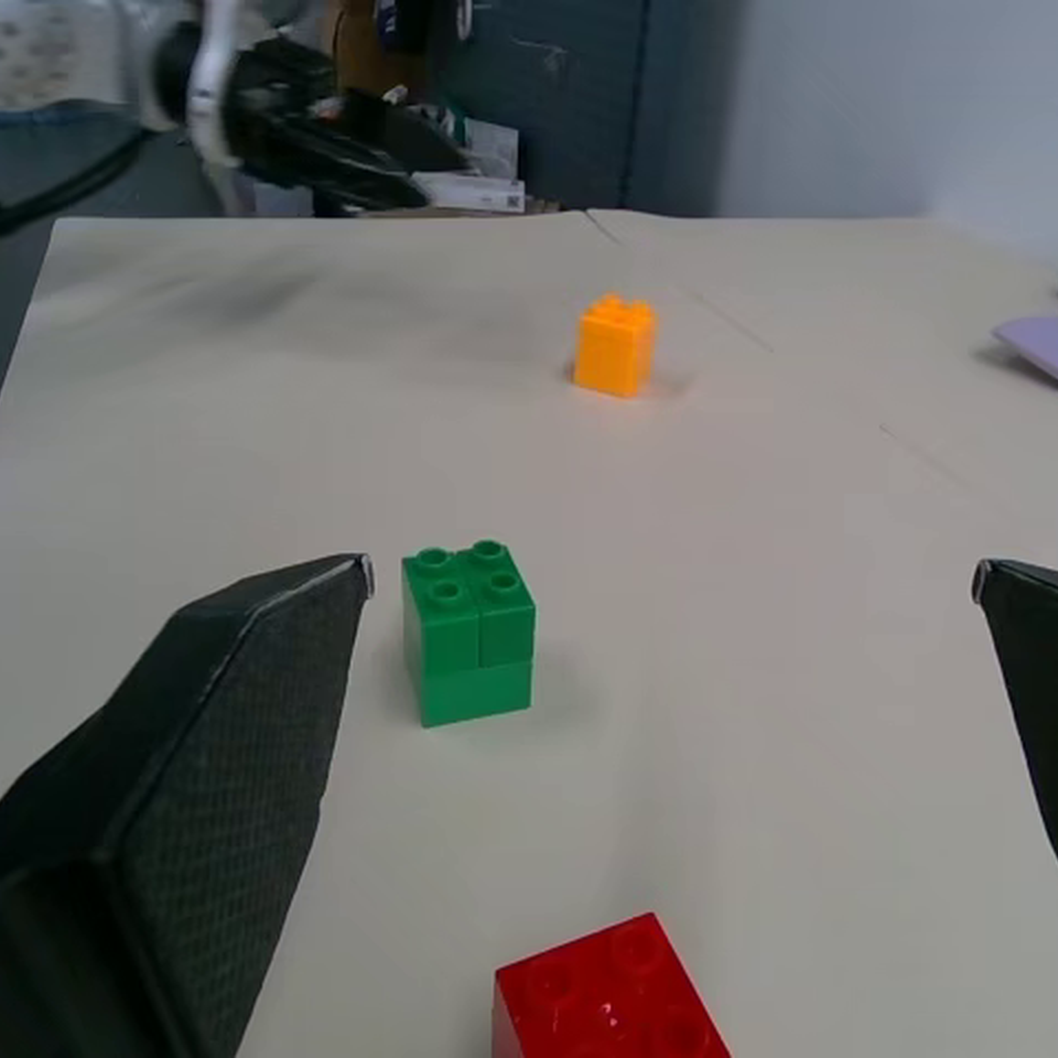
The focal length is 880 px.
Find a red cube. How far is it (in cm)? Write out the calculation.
Position in the image: (607, 995)
Edge pixels: (494, 985), (693, 985)
Size in the image = 693 - 494 = 199 px
Physical size ≈ 3.3 cm
Distance from the camera = focal length × physical size / size in the image = 880 × 3.3 / 199 = 14.6 cm
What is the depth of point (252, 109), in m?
0.359
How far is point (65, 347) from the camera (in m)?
0.402
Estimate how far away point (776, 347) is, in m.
0.517
